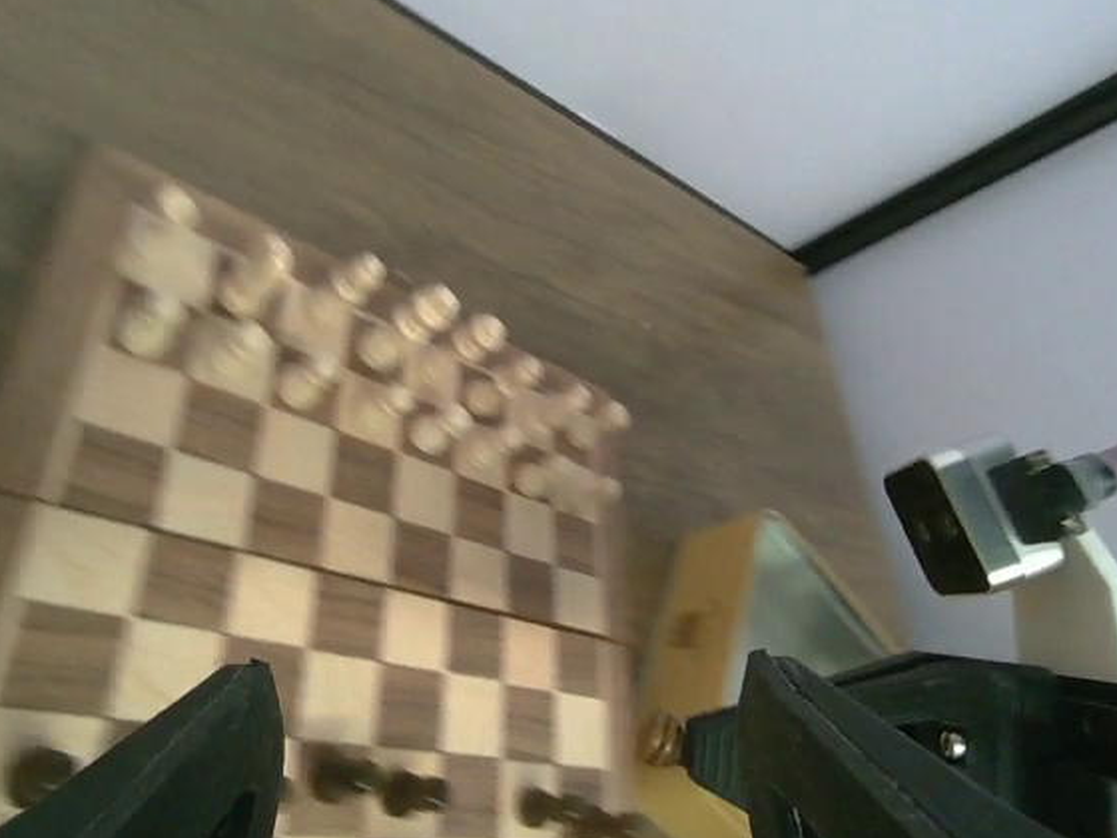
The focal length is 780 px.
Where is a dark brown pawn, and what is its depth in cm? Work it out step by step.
Position in the image: (342, 775)
Edges: (311, 770), (376, 789)
Apparent size = sqrt((376 - 311)**2 + (789 - 770)**2) = 68 px
True size ~ 2.3 cm
Distance from the camera = focal length * true size / apparent size = 780 * 2.3 / 68 = 26.4 cm
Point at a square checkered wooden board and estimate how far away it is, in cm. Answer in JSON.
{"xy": [120, 613], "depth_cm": 24.0}
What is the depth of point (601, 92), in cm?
63.0
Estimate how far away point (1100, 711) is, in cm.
17.6
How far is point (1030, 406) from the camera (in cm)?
68.2
